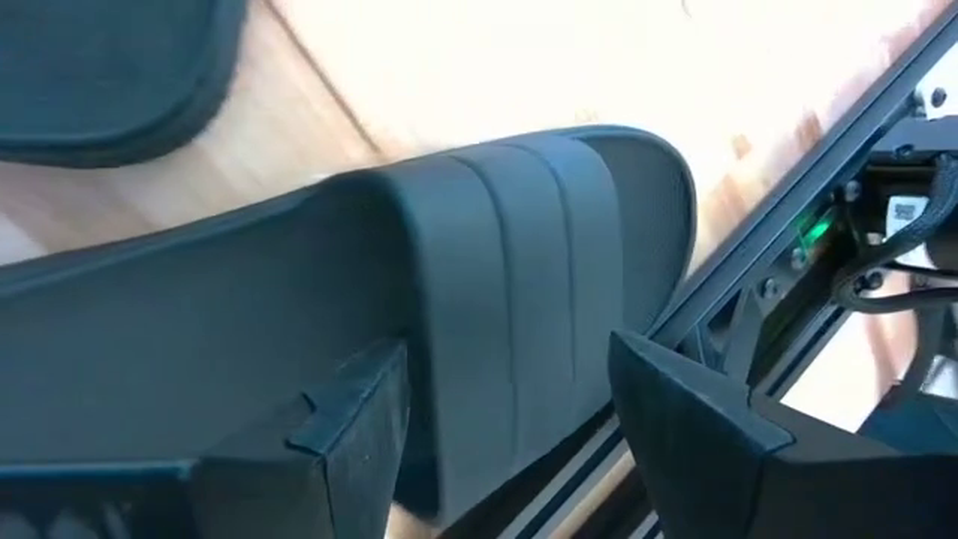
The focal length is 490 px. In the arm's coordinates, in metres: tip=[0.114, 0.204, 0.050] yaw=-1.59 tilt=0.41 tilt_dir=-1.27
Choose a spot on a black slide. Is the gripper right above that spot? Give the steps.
Black slide: at (476, 253)
Spot straight below the gripper: (500, 331)
Gap right in the picture ≈ -0.006 m
Gap up in the picture ≈ 0.020 m
Picture right, in the arm's axes = (cos(yaw), sin(yaw)) = (cos(-1.59), sin(-1.59)) = (-0.019, -1.000)
Picture up, in the arm's axes = (-sin(yaw), cos(yaw)) = (1.000, -0.019)
Move = gap right · picture right + gap up · picture up = -0.006 · (-0.019, -1.000) + 0.020 · (1.000, -0.019) = (0.020, 0.006) m
Target = tip + move = (0.114, 0.204) + (0.020, 0.006) = (0.134, 0.210) m
Distance to move = √(0.020² + 0.006²) = 0.021 m
Lined up (within 0.02 m)? 0.021 ≥ 0.02, so no
